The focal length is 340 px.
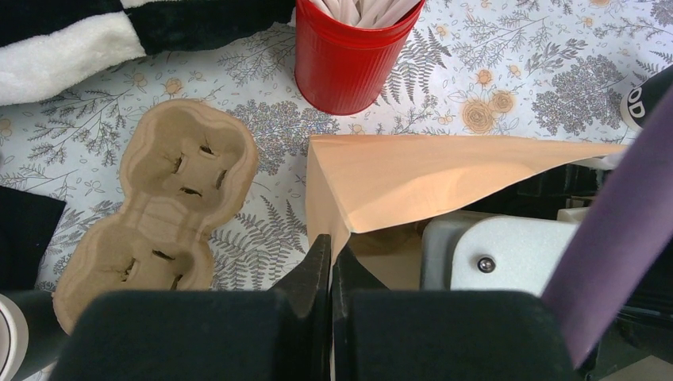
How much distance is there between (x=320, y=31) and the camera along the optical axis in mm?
267

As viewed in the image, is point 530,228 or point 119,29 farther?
point 119,29

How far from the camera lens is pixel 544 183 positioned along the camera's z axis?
0.15 m

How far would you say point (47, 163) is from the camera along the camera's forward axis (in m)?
0.35

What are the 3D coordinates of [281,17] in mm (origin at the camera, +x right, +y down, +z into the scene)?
(-55, -171, 327)

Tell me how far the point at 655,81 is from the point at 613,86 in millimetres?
53

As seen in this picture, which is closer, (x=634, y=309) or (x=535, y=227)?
(x=535, y=227)

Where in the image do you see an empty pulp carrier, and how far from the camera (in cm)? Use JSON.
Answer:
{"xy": [159, 213], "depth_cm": 28.4}

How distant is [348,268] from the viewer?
101 millimetres

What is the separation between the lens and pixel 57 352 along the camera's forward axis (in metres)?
0.29

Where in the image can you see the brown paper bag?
(429, 175)

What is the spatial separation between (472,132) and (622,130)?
0.21 m

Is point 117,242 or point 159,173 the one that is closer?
point 117,242

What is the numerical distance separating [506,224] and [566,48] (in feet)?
1.61

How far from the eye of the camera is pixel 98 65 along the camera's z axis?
28.9 cm

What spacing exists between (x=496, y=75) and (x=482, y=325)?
1.562 feet

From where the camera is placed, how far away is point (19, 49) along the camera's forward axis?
0.25m

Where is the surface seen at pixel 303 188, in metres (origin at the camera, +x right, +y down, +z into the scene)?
(-0.038, -0.006, 0.378)

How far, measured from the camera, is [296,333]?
47 millimetres
